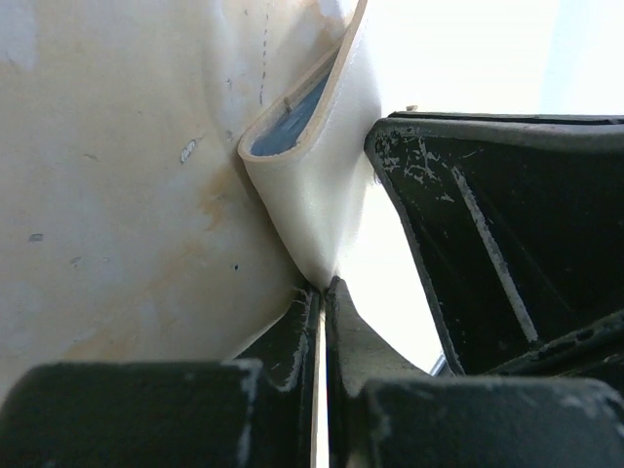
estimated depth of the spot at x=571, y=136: 7.2 centimeters
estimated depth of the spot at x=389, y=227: 16.6 centimeters
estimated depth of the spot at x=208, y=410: 3.1 centimeters
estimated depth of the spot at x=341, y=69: 10.7 centimeters
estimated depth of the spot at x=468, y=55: 23.4 centimeters
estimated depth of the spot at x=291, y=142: 10.8 centimeters
